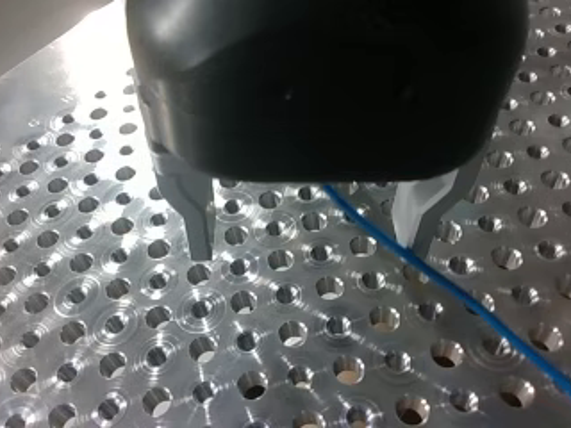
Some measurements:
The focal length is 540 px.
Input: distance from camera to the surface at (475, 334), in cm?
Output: 16.1 cm
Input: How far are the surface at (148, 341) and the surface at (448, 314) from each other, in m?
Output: 0.093 m
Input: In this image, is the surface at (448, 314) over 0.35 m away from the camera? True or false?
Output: false
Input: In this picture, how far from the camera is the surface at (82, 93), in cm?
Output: 26.0 cm
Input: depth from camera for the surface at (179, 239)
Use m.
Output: 0.196 m
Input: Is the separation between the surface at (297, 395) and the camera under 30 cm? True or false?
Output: true
